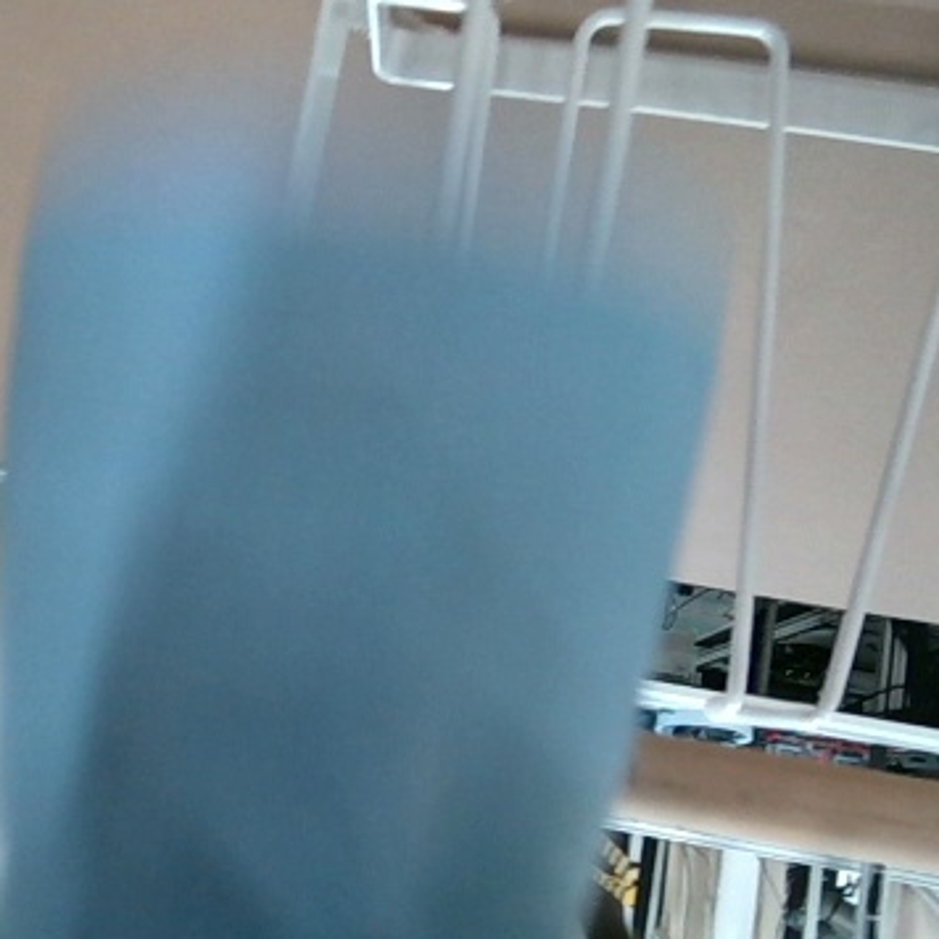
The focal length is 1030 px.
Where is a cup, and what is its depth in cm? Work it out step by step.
Position in the image: (328, 700)
Endpoints: (2, 638), (637, 696)
Span in pixels = sqrt((637 - 2)^2 + (696 - 638)^2) = 638 px
Actual span: about 5.7 cm
Depth = focal length * actual span / span in pixels = 1030 * 5.7 / 638 = 9.2 cm
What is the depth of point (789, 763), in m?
0.152
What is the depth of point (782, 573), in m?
0.758
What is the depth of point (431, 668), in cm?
8.8
